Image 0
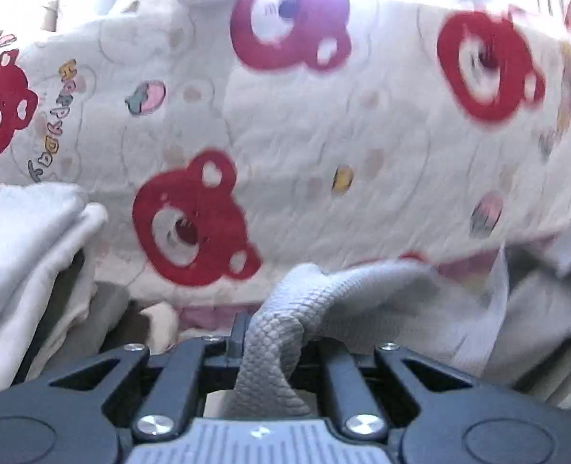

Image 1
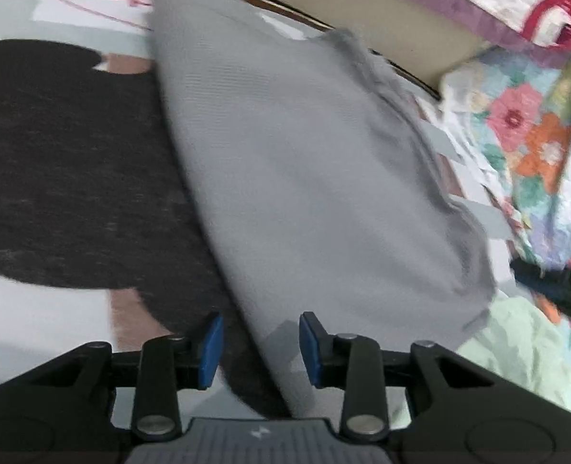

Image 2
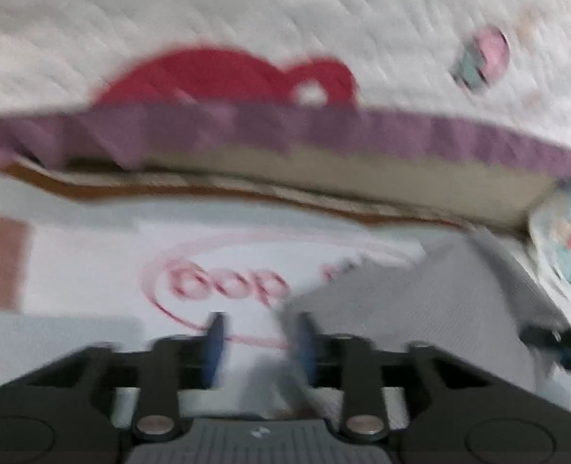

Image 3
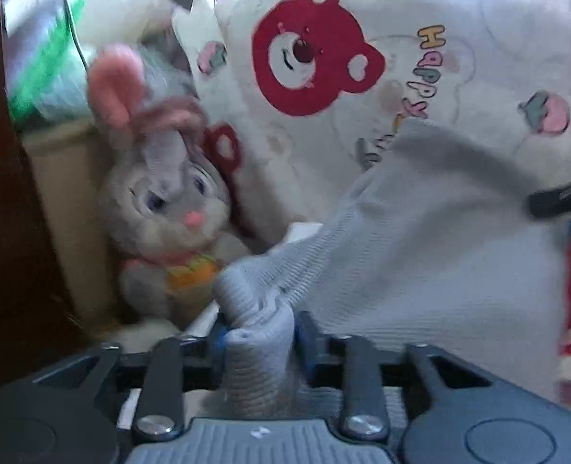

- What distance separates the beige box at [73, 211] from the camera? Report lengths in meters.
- 0.495 meters
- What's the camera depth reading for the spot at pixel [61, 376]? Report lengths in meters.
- 0.070 meters
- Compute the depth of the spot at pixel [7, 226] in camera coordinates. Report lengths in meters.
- 0.218 meters
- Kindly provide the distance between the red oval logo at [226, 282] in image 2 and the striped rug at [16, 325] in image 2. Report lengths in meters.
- 0.137 meters
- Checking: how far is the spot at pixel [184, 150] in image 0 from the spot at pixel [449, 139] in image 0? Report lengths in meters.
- 0.440 meters
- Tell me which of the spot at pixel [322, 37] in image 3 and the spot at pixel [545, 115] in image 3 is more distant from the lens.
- the spot at pixel [322, 37] in image 3
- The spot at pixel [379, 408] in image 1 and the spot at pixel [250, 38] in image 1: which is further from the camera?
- the spot at pixel [250, 38] in image 1
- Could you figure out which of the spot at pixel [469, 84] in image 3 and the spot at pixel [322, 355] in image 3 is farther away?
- the spot at pixel [469, 84] in image 3
